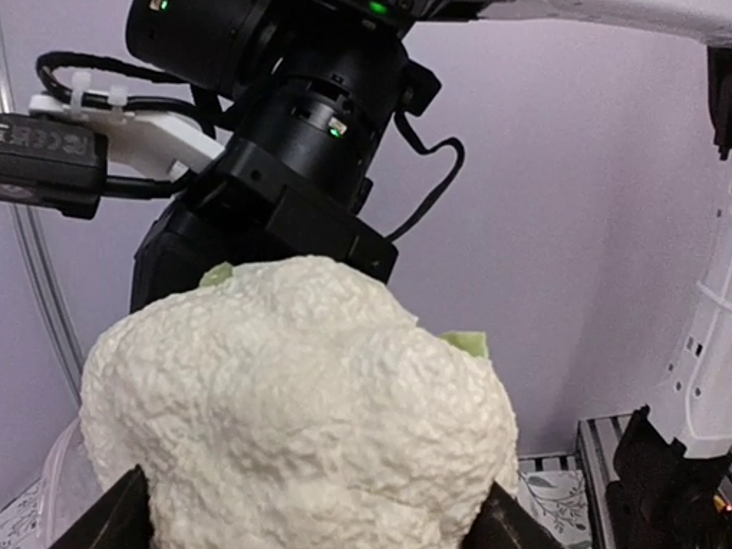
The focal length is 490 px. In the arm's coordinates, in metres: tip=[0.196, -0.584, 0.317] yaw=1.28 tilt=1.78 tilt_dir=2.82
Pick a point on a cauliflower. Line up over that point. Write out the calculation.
Cauliflower: pixel (294, 400)
Where the gripper would land: (305, 497)
Gap right in the picture ≈ 0.004 m
Gap up in the picture ≈ -0.012 m (measured parallel to the ground, though from here the point appears above the landing spot)
Picture right, in the arm's axes = (cos(yaw), sin(yaw)) = (cos(1.28), sin(1.28)) = (0.287, 0.958)
Picture up, in the arm's axes = (-sin(yaw), cos(yaw)) = (-0.958, 0.287)
Move = gap right × picture right + gap up × picture up = 0.004 × (0.287, 0.958) + (-0.012) × (-0.958, 0.287) = (0.013, 0.000) m
New position = tip + move = (0.196, -0.584) + (0.013, 0.000) = (0.209, -0.584) m
Length of the move = √(0.013² + 0.000²) = 0.013 m
Lined up before moving (within 0.02 m)? 0.013 < 0.02, so yes
